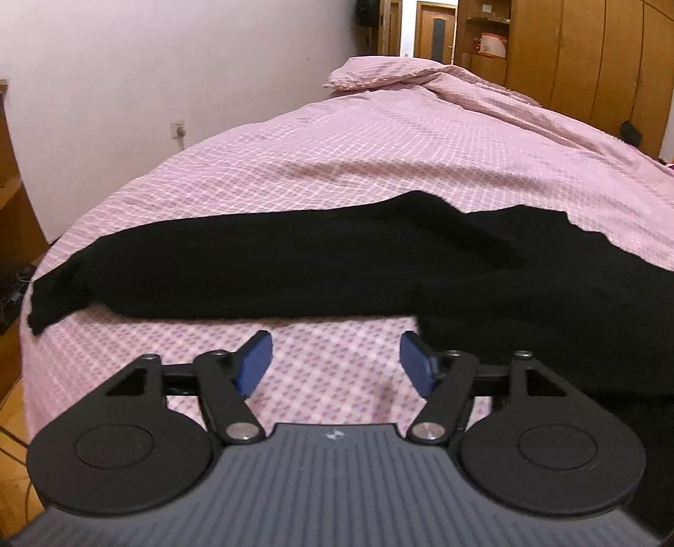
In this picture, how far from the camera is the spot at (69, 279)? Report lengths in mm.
Around 208 millimeters.
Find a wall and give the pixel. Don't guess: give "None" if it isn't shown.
(169, 63)
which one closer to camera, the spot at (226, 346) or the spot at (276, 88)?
The spot at (226, 346).
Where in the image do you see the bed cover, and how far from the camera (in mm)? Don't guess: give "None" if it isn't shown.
(379, 160), 387 millimeters
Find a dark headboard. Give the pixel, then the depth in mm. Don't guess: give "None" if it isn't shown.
None
